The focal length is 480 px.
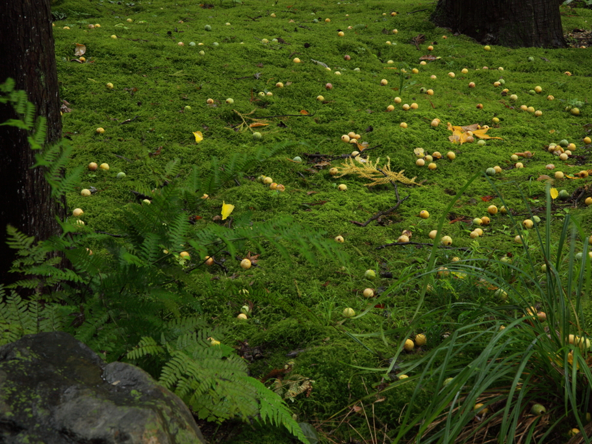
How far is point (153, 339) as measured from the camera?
189cm

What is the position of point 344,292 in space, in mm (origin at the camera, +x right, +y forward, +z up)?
(312, 3080, -455)

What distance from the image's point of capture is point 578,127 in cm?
541

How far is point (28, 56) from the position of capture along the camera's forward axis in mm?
2414

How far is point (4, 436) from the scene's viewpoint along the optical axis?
1.27m

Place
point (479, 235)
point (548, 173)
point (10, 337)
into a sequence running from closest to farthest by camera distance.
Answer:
1. point (10, 337)
2. point (479, 235)
3. point (548, 173)

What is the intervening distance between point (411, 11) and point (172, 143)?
6.36 meters

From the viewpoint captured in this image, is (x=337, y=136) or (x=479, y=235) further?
(x=337, y=136)

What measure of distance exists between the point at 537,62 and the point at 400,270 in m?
5.33

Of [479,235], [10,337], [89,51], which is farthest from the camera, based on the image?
[89,51]

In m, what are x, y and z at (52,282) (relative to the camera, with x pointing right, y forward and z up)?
(-1.01, 1.99, -0.25)

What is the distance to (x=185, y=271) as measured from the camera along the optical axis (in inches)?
81.5

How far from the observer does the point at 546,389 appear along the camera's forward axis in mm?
2021

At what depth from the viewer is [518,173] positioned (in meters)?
4.45

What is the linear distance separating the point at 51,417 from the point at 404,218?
124 inches

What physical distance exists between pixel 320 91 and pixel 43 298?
463 centimetres

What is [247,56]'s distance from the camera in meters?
6.57

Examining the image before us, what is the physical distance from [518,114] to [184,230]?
16.8 feet

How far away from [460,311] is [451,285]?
0.25 metres

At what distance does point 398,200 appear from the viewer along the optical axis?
13.8ft

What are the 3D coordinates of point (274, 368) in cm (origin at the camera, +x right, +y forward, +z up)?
(-11, 251, -77)

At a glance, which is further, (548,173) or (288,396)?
(548,173)

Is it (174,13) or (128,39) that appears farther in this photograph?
(174,13)
